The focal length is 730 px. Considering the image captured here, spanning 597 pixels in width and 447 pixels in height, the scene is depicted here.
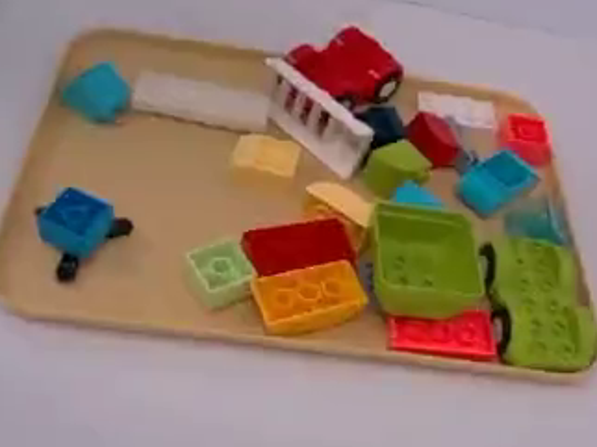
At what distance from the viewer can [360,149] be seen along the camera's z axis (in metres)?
0.508

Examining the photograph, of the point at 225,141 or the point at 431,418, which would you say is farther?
the point at 225,141

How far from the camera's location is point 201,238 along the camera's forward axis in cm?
46.5

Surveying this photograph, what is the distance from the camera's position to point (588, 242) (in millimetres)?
533

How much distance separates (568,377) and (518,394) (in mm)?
33

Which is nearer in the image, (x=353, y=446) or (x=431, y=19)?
(x=353, y=446)

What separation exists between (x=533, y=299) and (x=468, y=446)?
0.339 feet

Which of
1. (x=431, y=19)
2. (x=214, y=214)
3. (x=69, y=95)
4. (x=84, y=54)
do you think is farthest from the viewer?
(x=431, y=19)

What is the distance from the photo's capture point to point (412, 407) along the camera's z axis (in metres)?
0.417

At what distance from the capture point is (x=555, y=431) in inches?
16.66

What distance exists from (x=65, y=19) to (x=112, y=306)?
284 mm

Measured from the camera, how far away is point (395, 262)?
448 millimetres

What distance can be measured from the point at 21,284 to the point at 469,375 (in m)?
0.272

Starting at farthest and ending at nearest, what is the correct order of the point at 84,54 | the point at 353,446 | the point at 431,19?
the point at 431,19 → the point at 84,54 → the point at 353,446

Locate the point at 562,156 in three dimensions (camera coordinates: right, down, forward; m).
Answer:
(0.215, -0.054, 0.593)

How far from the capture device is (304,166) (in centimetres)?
52.5

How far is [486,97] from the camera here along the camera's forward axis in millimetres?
608

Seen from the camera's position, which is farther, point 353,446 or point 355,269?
point 355,269

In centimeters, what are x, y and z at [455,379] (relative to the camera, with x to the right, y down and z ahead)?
(9.4, 9.4, 43.4)

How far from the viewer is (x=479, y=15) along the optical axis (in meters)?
0.708

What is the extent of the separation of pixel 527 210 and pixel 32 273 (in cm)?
33.4

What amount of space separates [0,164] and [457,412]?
330mm

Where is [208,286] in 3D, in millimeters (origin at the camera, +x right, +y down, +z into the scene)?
(-51, 36, 414)
